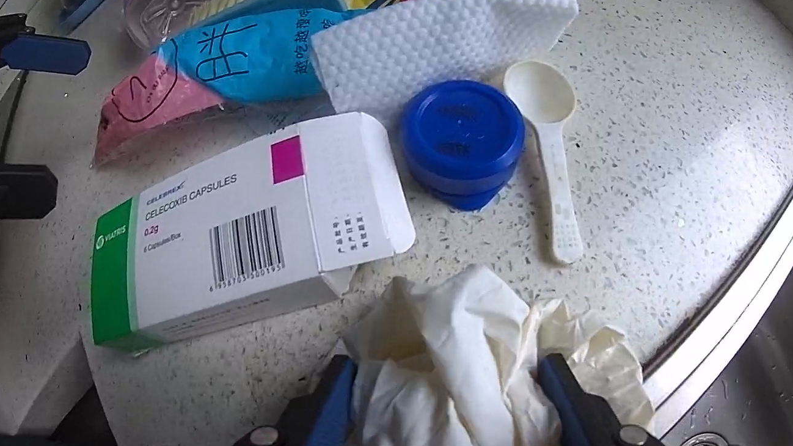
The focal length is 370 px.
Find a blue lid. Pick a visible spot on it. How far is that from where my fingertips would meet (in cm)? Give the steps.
Where the fingertips would meet: pixel (452, 370), depth ≈ 12.9 cm
Blue lid: pixel (461, 127), depth ≈ 12.8 cm
Ahead = object depth - fingertip depth = 12.8 - 12.9 = -0.1 cm
Right of the fingertips ≈ 0.3 cm
Down from the fingertips ≈ -8.8 cm
Straight-line distance = √(ahead² + right² + down²) = √((-0.1)² + 0.3² + (-8.8)²) = 8.8 cm
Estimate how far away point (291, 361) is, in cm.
11.9
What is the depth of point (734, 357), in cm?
11.6
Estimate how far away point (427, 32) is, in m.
0.124
